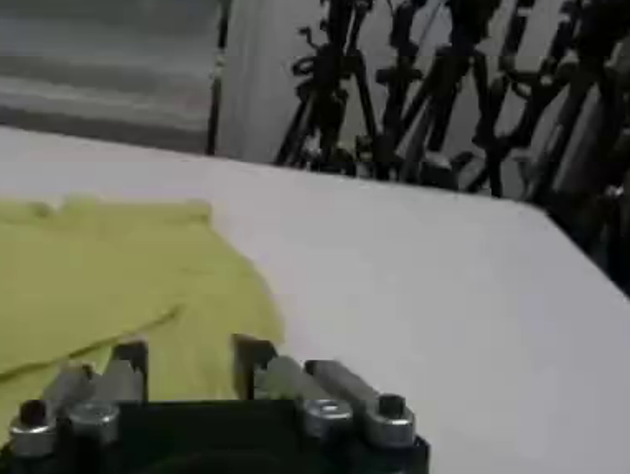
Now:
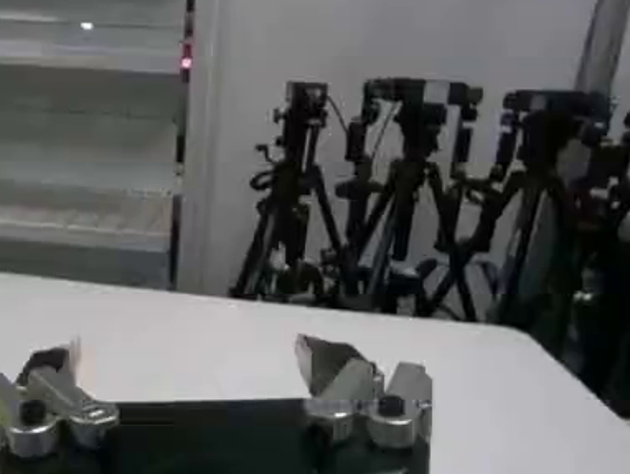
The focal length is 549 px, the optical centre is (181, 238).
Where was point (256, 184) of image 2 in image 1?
[297, 69]
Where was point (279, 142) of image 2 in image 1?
[323, 26]
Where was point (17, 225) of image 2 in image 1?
[64, 101]
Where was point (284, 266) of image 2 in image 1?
[318, 152]
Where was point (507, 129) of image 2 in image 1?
[566, 18]
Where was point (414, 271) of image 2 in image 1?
[448, 163]
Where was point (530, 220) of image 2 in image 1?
[574, 115]
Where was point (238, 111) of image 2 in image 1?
out of view
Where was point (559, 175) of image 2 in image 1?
[613, 69]
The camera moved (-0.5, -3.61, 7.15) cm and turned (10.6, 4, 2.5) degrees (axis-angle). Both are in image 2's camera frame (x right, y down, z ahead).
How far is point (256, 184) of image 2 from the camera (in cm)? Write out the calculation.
In image 1: (297, 69)
Lens distortion: small
With the camera's turn undone = (297, 69) rotated by (-10.6, -4, -2.5) degrees = (249, 173)
Parallax in y = 173 − 184 = -11 px
Pixels from centre = 173 − 238 = -65 px
Depth = (focal length × move down − pixels from centre × move ahead) / parallax = (549 × (-3.61) − (-65) × 7.15) / (-11) = (-1981.89 − (-464.75)) / (-11) = -1517.14 / (-11) = 137.9 cm
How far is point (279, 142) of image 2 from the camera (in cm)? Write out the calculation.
In image 1: (323, 26)
Lens distortion: small
With the camera's turn undone = (323, 26) rotated by (-10.6, -4, -2.5) degrees = (270, 134)
Parallax in x = 270 − 279 = -9 px, too small to triangulate
Depth ≈ 122.2 cm
